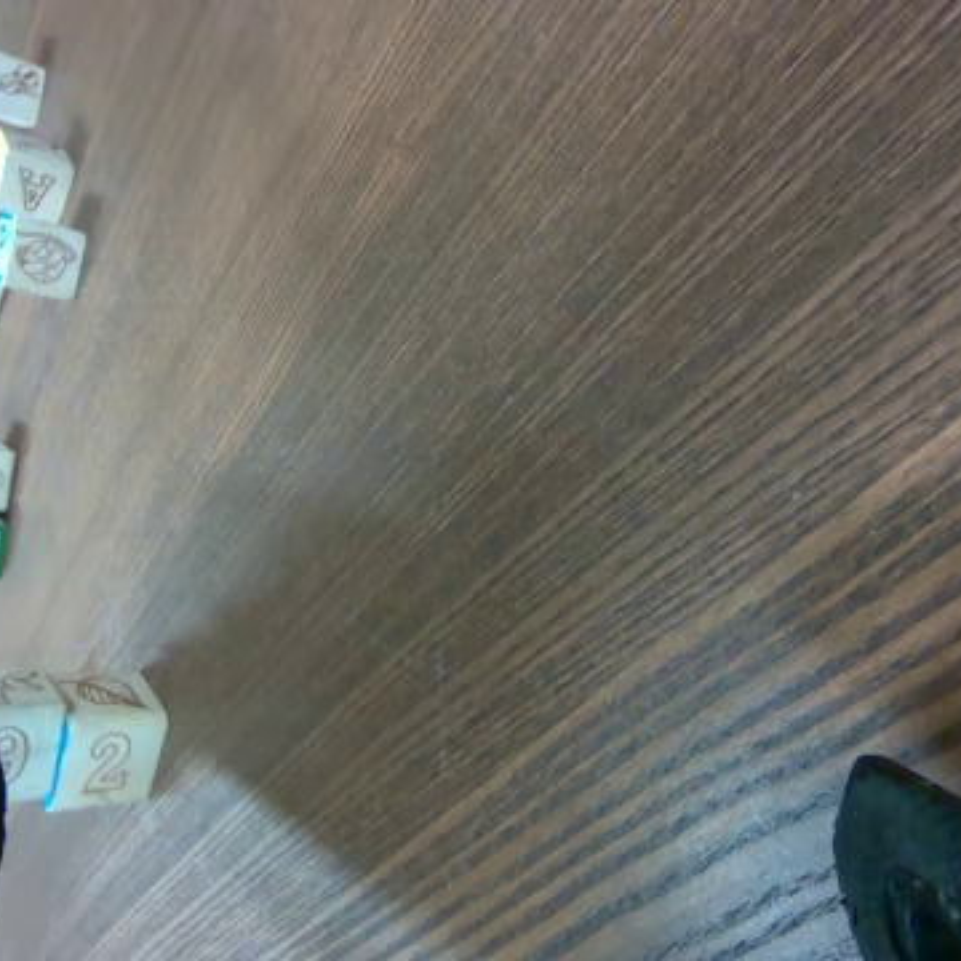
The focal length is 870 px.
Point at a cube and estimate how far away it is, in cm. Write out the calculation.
Location: (118, 722)
Opposite edges: (105, 804), (110, 673)
Span in the image = sqrt((110 - 105)^2 + (804 - 673)^2) = 131 px
Physical span ≈ 3.8 cm
Depth = focal length * physical span / span in the image = 870 * 3.8 / 131 = 25.2 cm
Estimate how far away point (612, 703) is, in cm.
13.9
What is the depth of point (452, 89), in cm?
18.5
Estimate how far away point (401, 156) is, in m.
0.20
